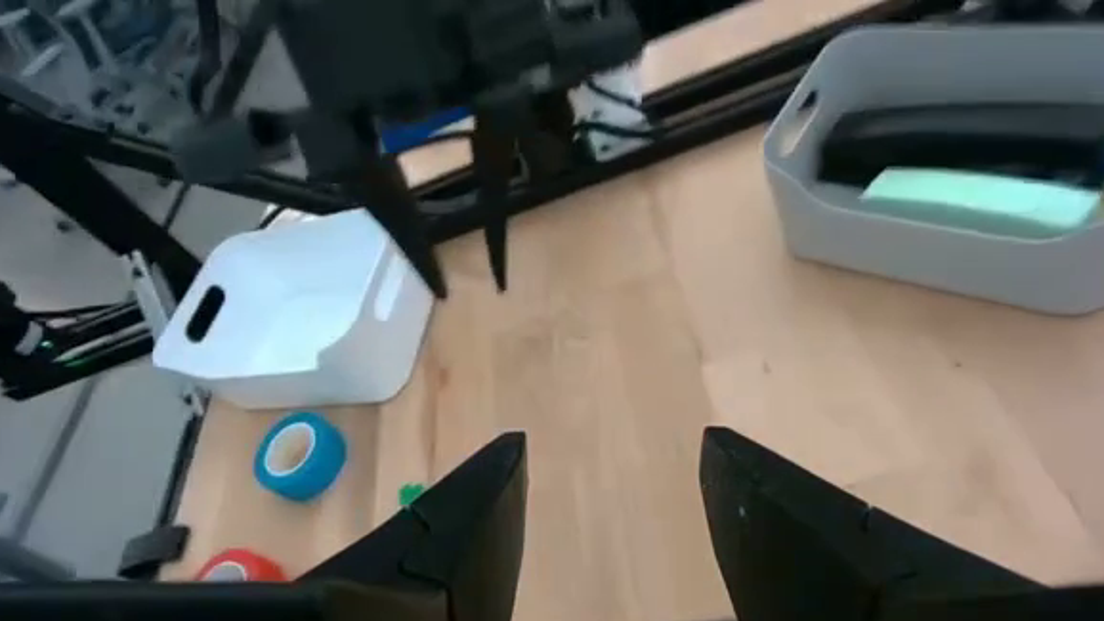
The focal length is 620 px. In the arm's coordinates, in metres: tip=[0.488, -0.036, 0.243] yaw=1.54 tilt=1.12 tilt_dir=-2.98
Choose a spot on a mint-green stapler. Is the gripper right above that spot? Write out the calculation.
Mint-green stapler: pixel (973, 197)
Where the gripper would land: below the picture
Offset right in the picture ~ 0.166 m
Offset up in the picture ~ 0.223 m
Picture right, in the arm's axes = (cos(yaw), sin(yaw)) = (cos(1.54), sin(1.54)) = (0.031, 1.000)
Picture up, in the arm's axes = (-sin(yaw), cos(yaw)) = (-1.000, 0.031)
Move = offset right * picture right + offset up * picture up = 0.166 * (0.031, 1.000) + 0.223 * (-1.000, 0.031) = (-0.218, 0.173) m
New position = tip + move = (0.488, -0.036) + (-0.218, 0.173) = (0.270, 0.137) m
Length of the move = sqrt((-0.218)**2 + 0.173**2) = 0.278 m
Lined up (within 0.02 m)? 0.278 >= 0.02, so no
